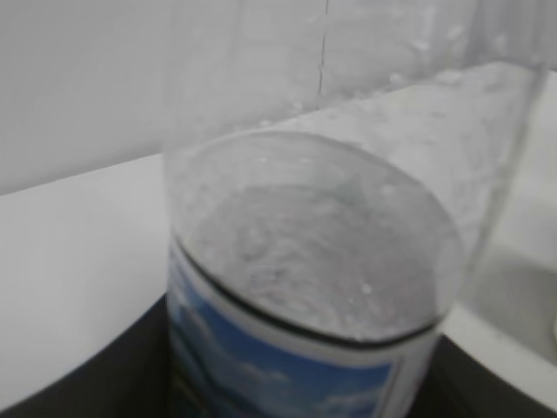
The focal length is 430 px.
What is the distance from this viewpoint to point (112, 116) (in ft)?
1.155

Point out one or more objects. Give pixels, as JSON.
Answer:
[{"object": "bottle", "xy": [313, 288]}, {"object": "water", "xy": [318, 262]}]

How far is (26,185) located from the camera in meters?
0.333

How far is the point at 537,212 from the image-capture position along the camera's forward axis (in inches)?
12.11

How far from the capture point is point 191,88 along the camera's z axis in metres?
0.378

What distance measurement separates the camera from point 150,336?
0.089 metres

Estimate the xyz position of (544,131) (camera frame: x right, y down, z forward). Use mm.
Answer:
(266, -63, 432)

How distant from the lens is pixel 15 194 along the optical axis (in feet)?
1.065

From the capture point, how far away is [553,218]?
30.3cm

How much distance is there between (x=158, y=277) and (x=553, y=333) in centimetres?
21.1

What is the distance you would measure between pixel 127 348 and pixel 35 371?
14.6 cm

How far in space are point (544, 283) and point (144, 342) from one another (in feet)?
0.788

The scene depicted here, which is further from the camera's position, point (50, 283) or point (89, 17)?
point (89, 17)

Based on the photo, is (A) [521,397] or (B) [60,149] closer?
(A) [521,397]

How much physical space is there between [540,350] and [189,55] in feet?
1.049

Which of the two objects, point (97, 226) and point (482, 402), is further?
point (97, 226)

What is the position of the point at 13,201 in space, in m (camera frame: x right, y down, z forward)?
(-0.194, 0.005, 0.316)

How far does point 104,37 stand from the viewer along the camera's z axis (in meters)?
0.321
